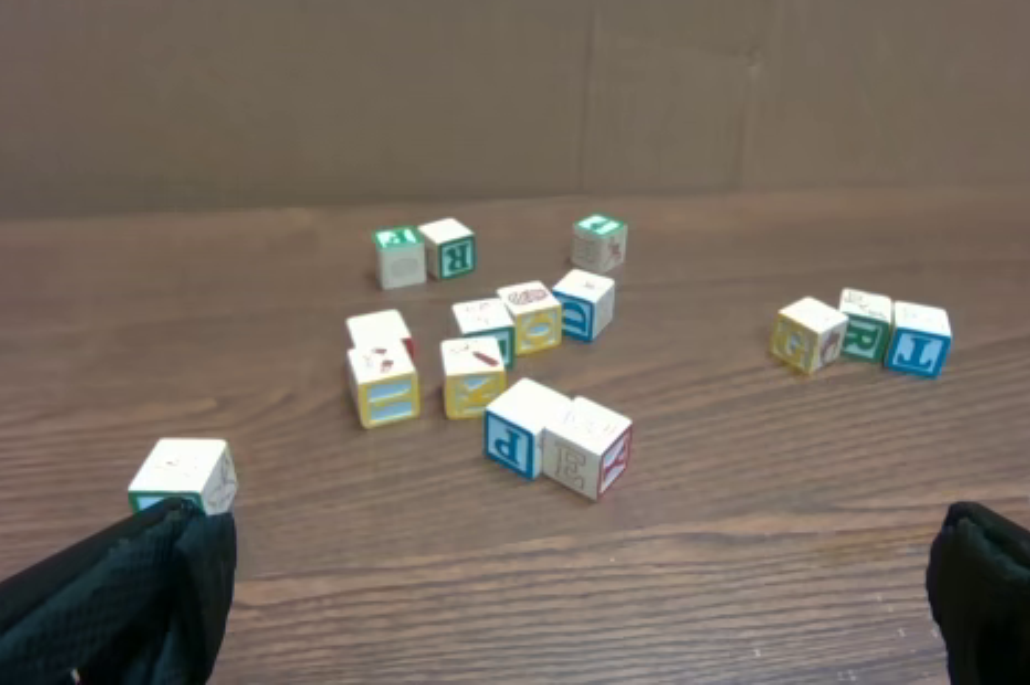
If this image were displayed normally, would the lettered cube at (918, 350) show up on the right or left half? Right.
Which border of the image, left or right, is nearer to the lettered cube at (918, 350)? Right.
